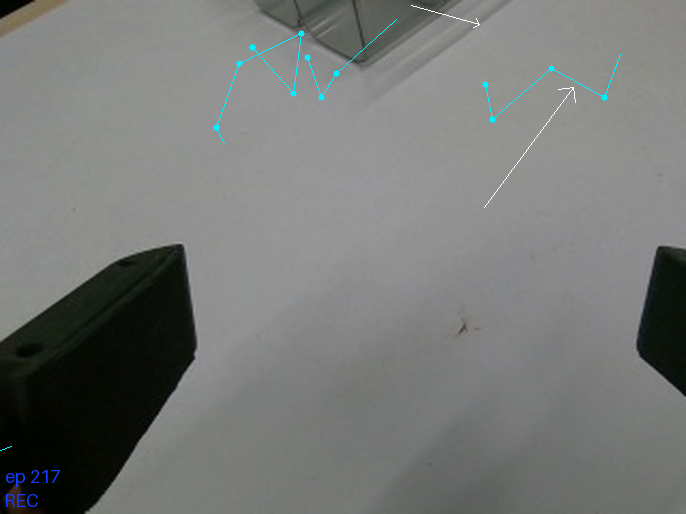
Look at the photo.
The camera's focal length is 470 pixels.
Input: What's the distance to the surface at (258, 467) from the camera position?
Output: 15.5 cm.
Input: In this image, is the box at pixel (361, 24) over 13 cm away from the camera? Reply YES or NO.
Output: YES.
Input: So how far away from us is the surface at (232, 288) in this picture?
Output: 19.7 cm.
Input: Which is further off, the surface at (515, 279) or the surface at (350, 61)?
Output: The surface at (350, 61).
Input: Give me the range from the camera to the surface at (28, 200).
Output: 25.8 cm.
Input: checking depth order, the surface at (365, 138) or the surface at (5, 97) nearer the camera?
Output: The surface at (365, 138).
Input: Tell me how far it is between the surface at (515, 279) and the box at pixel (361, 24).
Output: 17.5 cm.
